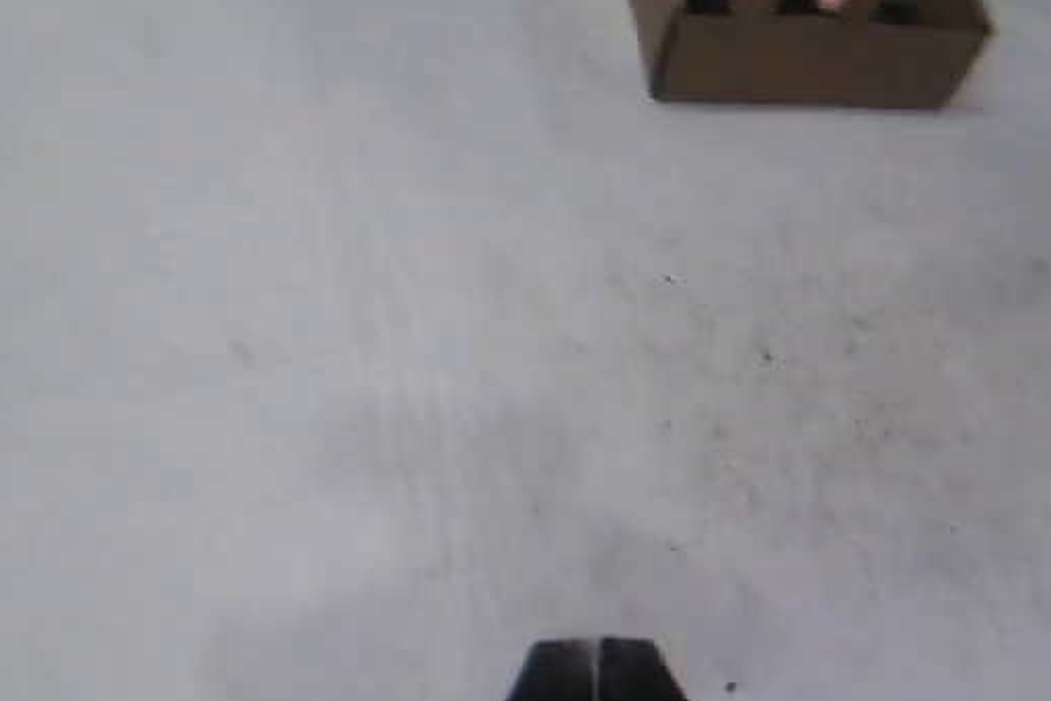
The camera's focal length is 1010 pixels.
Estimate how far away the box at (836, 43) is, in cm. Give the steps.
Physical span ≈ 16.6 cm
Opposite edges: (638, 43), (986, 43)
Span in pixels = 986 - 638 = 348 px
Distance = focal length × physical span / span in pixels = 1010 × 16.6 / 348 = 48.2 cm
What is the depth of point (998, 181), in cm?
49.3
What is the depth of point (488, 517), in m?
0.376
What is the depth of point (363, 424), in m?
0.386
